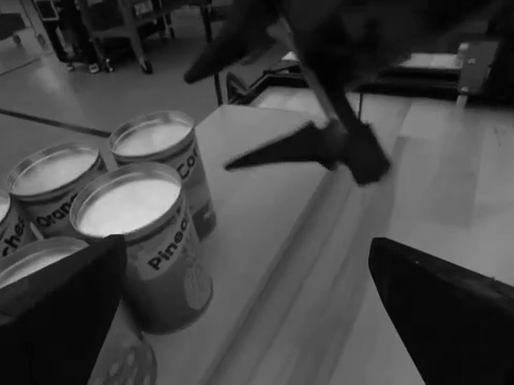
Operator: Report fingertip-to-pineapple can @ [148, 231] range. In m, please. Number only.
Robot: 0.092
